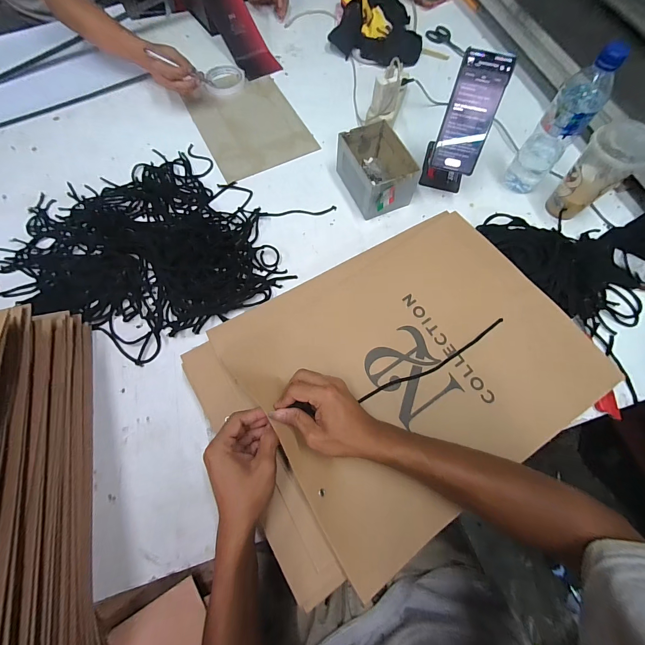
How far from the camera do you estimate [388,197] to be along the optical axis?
1.802ft

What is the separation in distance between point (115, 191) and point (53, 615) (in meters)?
0.640

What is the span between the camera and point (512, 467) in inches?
13.61

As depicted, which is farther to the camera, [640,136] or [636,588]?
[640,136]

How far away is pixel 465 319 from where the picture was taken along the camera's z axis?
1.477 ft

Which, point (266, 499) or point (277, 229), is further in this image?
point (277, 229)

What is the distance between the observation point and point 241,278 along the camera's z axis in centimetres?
53.1

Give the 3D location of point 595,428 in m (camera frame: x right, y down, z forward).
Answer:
(0.860, 0.334, 0.986)

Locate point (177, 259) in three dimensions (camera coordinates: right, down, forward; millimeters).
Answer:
(-236, -103, 508)

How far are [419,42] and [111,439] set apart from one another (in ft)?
3.445

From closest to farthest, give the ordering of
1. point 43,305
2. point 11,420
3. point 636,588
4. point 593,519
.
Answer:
point 636,588, point 593,519, point 11,420, point 43,305

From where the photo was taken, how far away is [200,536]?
1.378 feet

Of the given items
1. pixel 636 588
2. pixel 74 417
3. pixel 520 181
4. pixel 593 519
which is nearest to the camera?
pixel 636 588

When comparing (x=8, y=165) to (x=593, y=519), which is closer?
(x=593, y=519)

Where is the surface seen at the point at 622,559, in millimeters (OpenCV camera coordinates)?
(246, 194, 257)

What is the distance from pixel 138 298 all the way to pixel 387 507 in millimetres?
485

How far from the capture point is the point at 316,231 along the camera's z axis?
58.2cm

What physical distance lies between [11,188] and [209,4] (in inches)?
23.84

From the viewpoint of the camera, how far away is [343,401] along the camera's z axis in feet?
1.173

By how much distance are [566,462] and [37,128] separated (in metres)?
1.737

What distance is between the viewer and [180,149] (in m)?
0.650

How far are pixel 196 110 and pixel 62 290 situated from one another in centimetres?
47.5

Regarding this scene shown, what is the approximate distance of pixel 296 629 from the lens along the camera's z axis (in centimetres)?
42.9
